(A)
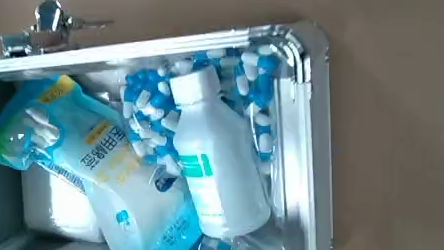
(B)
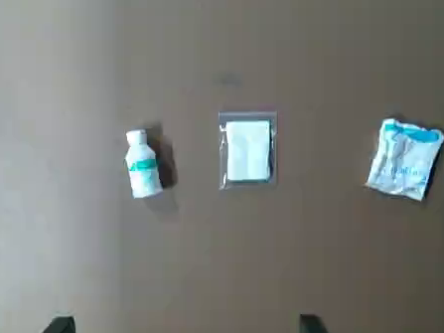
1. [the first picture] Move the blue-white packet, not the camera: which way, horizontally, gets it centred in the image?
right
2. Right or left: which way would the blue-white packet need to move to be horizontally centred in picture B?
left
